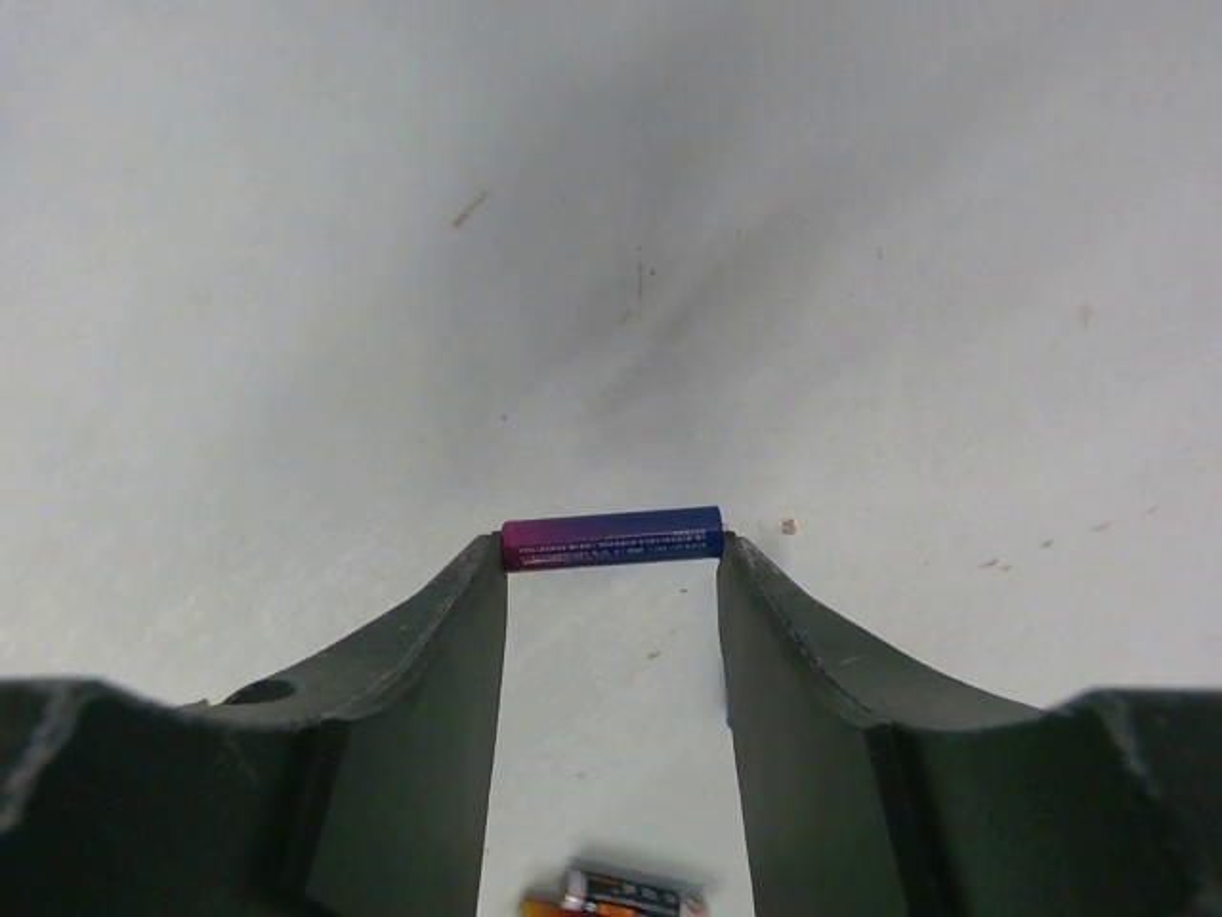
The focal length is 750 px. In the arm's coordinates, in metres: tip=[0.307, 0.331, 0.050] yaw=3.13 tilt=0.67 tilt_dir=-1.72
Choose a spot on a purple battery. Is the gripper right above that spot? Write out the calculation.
Purple battery: at (652, 535)
Going straight down, the gripper lands at: (613, 547)
Offset right in the image ≈ 0.007 m
Offset up in the image ≈ 0.004 m
Image right, in the arm's axes = (cos(yaw), sin(yaw)) = (cos(3.13), sin(3.13)) = (-1.000, 0.012)
Image up, in the arm's axes = (-sin(yaw), cos(yaw)) = (-0.012, -1.000)
Move = offset right × image right + offset up × image up = 0.007 × (-1.000, 0.012) + 0.004 × (-0.012, -1.000) = (-0.007, -0.004) m
Goal = tip + move = (0.307, 0.331) + (-0.007, -0.004) = (0.300, 0.327) m
Distance to move = √((-0.007)² + (-0.004)²) = 0.008 m
Lined up (within 0.02 m)? 0.008 < 0.02, so yes
